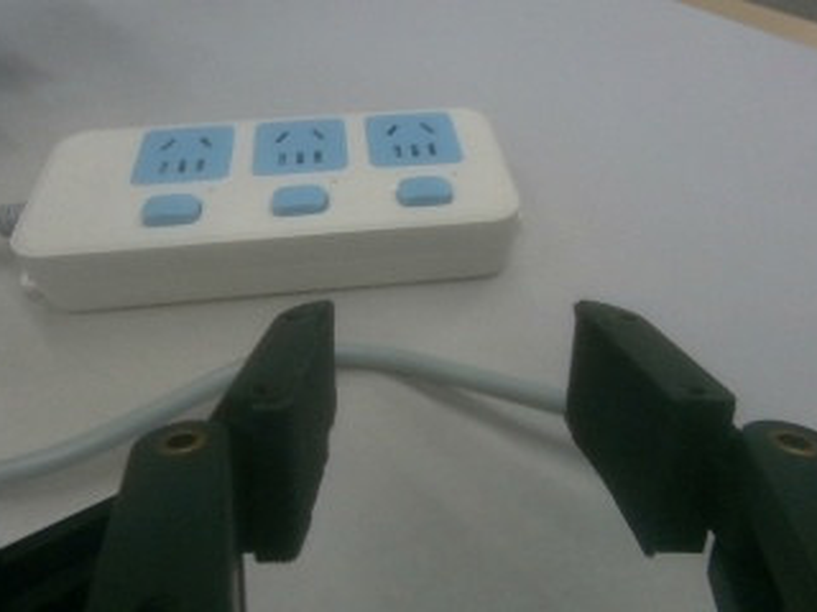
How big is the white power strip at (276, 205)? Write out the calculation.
Physical size ≈ 16.2 cm
Edges: (20, 226), (514, 186)
Size in pixels = √((514 − 20)² + (226 − 186)²) = 496 px
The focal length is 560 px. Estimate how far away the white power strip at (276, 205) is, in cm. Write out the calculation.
Depth = focal length × physical size / size in pixels = 560 × 16.2 / 496 = 18.3 cm
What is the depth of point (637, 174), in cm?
24.4
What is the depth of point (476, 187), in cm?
19.1
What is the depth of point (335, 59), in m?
0.303
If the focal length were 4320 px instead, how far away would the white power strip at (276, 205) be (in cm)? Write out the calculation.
Depth = focal length × physical size / size in pixels = 4320 × 16.2 / 496 = 141.1 cm
